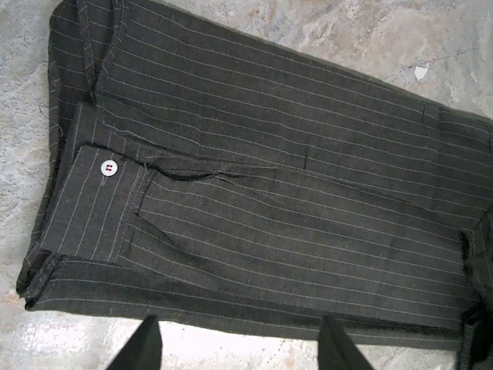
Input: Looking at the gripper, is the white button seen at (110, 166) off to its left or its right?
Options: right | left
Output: left
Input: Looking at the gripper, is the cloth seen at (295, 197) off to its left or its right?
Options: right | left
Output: right
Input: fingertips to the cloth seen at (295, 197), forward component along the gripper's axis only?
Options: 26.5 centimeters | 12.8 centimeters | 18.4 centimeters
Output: 18.4 centimeters
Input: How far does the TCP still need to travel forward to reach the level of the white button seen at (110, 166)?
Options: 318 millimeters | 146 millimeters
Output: 146 millimeters
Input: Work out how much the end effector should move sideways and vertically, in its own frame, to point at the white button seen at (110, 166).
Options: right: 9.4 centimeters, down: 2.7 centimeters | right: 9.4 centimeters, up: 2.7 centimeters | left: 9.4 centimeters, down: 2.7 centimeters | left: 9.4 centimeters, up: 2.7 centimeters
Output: left: 9.4 centimeters, down: 2.7 centimeters
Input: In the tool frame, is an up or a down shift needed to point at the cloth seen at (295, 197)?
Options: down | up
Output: down
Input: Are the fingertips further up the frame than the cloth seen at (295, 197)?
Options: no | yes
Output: no
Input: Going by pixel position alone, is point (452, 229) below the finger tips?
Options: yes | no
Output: no
